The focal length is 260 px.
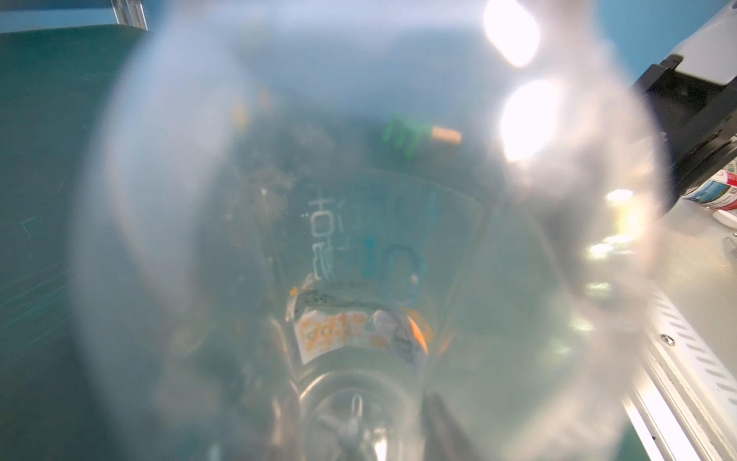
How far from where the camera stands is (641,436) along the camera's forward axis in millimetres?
163

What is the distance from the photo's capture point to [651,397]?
0.185 metres

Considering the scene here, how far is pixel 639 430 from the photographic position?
16.5 cm

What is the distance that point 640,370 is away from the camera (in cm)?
19.9

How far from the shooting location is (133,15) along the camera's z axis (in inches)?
17.31
